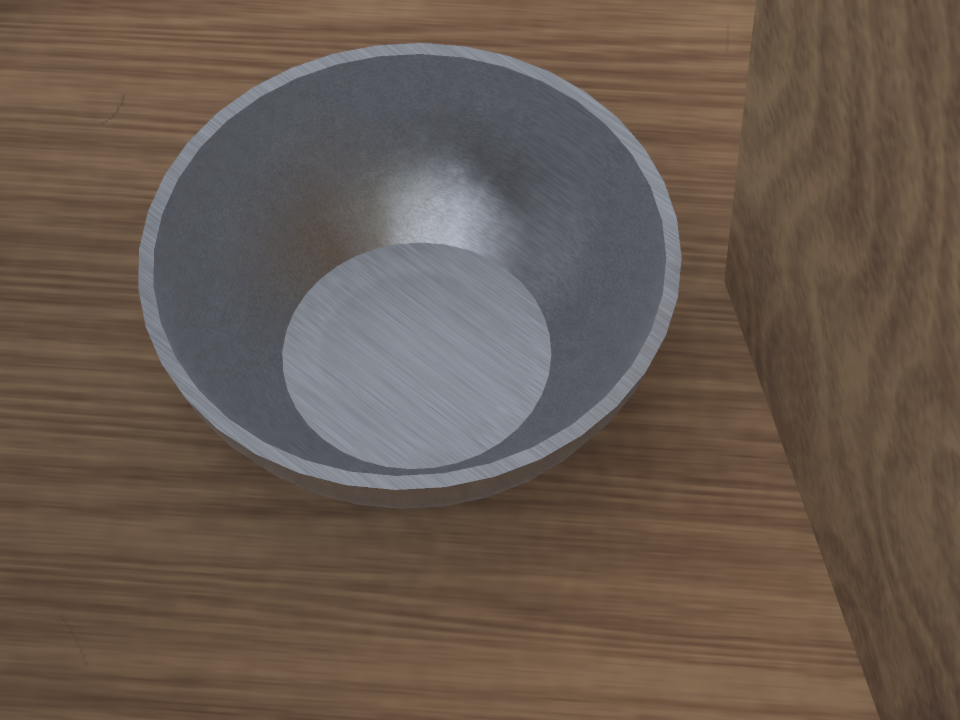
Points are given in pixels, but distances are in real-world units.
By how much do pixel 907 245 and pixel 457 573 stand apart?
0.462 ft

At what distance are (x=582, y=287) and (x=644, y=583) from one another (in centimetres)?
6.6

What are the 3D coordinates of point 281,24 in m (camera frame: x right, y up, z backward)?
(-0.046, 0.078, -0.582)

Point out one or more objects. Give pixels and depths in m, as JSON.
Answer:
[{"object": "bowl", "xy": [410, 273], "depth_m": 0.538}]

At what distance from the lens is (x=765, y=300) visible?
0.506m

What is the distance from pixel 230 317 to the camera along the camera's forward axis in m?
0.521

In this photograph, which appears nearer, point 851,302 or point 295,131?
point 851,302

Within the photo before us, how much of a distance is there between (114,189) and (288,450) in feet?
0.292

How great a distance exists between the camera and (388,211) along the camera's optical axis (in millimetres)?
541

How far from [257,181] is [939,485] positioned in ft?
0.589

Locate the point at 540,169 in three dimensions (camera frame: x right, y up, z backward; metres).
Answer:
(0.013, 0.041, -0.530)

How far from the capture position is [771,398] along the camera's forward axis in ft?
1.702

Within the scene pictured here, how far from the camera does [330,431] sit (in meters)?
0.517

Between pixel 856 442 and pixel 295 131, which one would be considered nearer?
pixel 856 442

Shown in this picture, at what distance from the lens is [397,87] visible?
1.736 ft

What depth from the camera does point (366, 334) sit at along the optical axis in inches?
20.85

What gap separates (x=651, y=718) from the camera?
0.485 metres

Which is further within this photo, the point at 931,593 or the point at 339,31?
the point at 339,31
